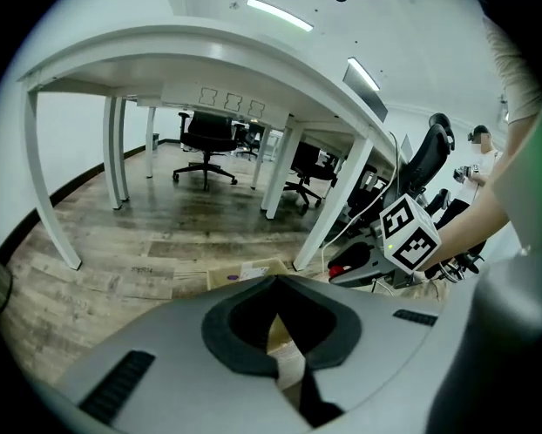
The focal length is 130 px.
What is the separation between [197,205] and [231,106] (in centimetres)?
72.1

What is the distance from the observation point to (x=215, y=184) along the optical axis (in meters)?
1.331

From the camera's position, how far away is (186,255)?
0.570 meters

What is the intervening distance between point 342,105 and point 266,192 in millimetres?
865

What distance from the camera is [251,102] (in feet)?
1.596

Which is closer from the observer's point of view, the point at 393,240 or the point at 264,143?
the point at 393,240

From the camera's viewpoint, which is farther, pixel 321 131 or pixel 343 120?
pixel 321 131

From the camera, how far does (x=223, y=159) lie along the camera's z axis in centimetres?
235.4

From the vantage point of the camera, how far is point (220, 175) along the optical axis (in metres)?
1.596

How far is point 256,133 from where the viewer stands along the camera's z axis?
2789 millimetres

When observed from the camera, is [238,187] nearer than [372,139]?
No

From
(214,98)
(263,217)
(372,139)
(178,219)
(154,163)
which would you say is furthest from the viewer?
(154,163)

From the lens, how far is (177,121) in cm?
232.2

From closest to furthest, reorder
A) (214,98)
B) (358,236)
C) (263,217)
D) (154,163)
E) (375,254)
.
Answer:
1. (375,254)
2. (358,236)
3. (214,98)
4. (263,217)
5. (154,163)

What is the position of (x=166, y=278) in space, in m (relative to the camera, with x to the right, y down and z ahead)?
(-0.434, 0.261, 0.444)

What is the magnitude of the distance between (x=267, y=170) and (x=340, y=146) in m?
1.806

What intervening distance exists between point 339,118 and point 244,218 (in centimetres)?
83.7

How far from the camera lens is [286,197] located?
1604 mm

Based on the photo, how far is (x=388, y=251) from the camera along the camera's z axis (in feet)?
0.458

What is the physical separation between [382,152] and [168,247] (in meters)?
1.079

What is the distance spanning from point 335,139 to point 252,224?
2.766 ft

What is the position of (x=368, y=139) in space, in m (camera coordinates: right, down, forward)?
(0.334, -0.266, 0.348)

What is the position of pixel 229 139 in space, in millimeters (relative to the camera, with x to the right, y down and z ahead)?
(-406, -749, 1139)
